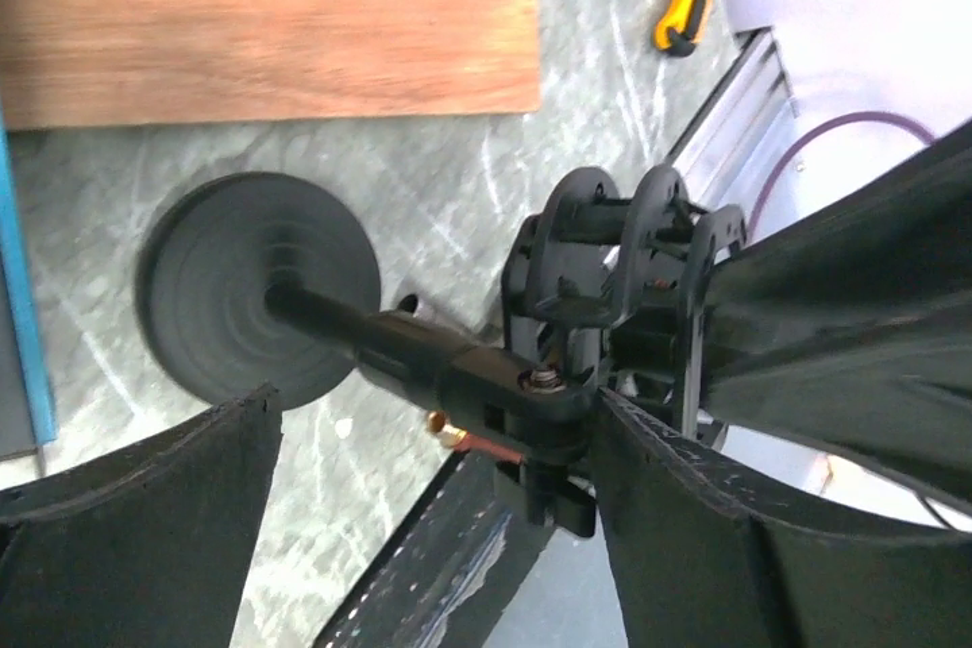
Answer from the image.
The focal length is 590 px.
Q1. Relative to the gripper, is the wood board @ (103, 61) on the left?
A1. Yes.

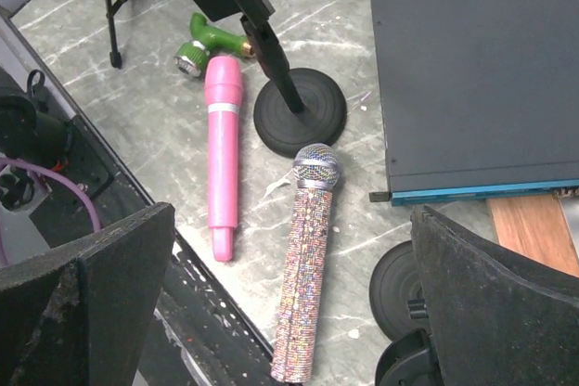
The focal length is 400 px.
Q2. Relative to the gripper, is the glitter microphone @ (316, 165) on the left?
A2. No.

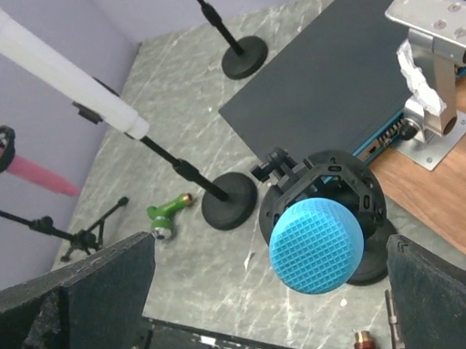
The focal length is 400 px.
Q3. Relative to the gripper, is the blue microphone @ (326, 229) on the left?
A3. No.

